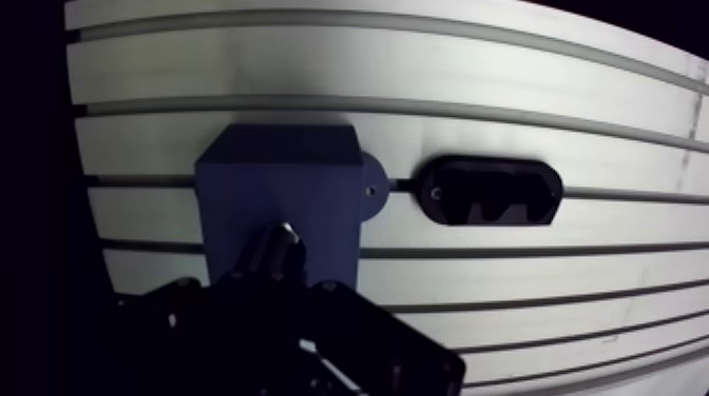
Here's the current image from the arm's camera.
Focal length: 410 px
Question: How far away from the viewer does point (367, 30) sit? (Unit: centimeters)
Answer: Roughly 21.1 centimetres

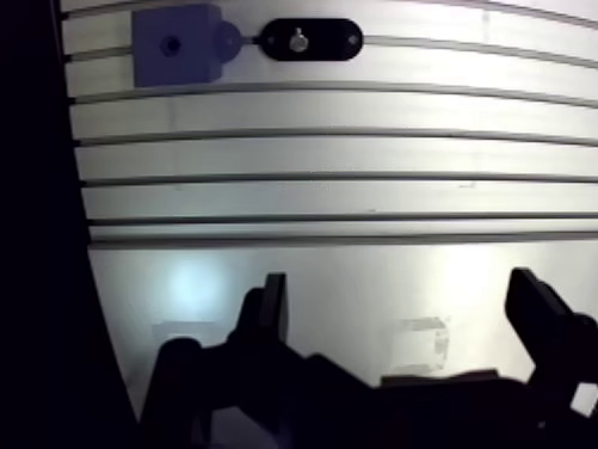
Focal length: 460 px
Question: How far away from the viewer does point (506, 327) sit? (Unit: centimeters)
Answer: Roughly 58.5 centimetres

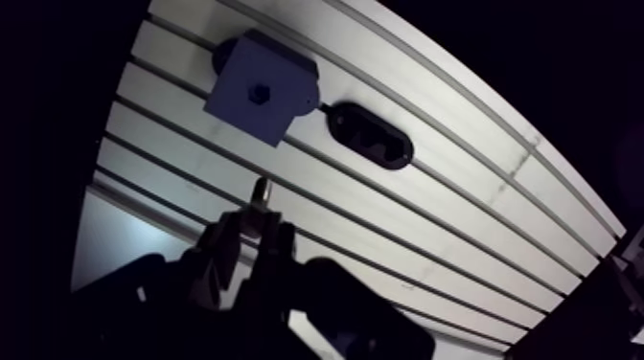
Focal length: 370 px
Question: How far away from the viewer does point (303, 61) sit? (Unit: centimeters)
Answer: Roughly 32.2 centimetres

